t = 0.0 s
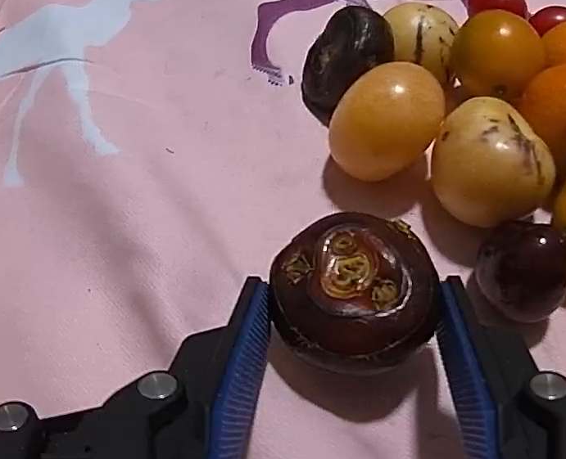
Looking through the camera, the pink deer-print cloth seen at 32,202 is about 18.0 cm away.
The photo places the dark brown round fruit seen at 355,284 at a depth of 11.1 cm.
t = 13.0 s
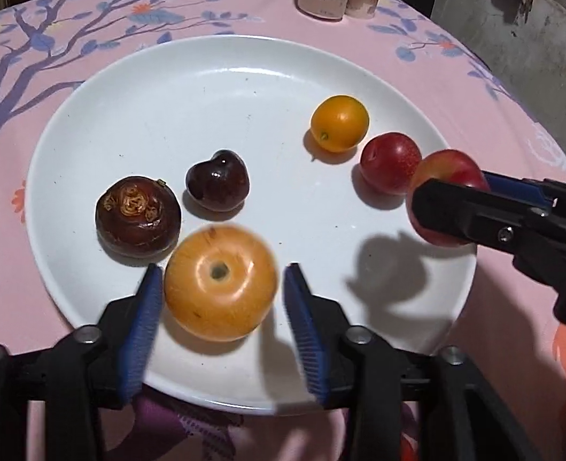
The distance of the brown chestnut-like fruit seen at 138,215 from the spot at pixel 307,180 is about 10.6 cm.
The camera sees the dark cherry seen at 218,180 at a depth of 15.7 cm.
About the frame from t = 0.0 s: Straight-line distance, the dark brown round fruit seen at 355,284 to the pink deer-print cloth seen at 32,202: 13.5 cm.
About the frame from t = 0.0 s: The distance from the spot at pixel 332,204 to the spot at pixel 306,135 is 3.6 cm.
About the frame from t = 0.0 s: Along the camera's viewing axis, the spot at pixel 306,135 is 19.4 cm out.
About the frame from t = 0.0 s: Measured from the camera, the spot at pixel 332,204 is 17.3 cm away.
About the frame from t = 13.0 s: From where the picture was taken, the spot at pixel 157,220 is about 14.0 cm away.
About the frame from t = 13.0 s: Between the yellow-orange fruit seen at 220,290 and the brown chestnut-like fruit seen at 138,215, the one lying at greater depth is the brown chestnut-like fruit.
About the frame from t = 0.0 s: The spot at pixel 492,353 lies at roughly 8.4 cm from the camera.
